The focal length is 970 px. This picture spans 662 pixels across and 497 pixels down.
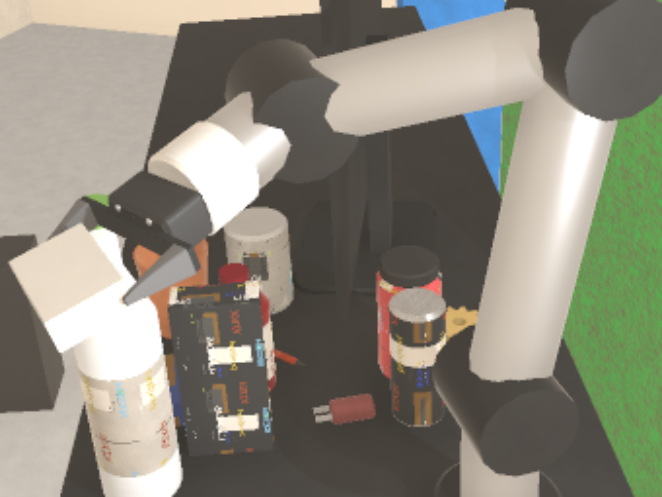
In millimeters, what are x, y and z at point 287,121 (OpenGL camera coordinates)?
(-31, 90, -680)

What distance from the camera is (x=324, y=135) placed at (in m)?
0.695

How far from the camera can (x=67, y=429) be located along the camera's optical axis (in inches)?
93.41

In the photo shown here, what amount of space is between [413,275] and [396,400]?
124 mm

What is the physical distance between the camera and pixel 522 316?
0.721 meters

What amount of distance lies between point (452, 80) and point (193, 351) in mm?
375

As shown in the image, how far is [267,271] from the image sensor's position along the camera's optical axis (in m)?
1.111

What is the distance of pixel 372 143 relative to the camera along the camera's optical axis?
115.3cm

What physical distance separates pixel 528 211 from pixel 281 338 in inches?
18.97

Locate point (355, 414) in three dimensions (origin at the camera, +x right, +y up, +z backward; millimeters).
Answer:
(23, -162, -977)

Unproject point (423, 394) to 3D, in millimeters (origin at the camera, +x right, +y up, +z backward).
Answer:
(87, -139, -952)

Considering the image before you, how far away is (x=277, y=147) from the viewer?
68.2 cm

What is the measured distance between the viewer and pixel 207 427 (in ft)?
3.070

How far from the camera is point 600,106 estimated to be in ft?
2.056

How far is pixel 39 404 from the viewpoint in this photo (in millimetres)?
2419
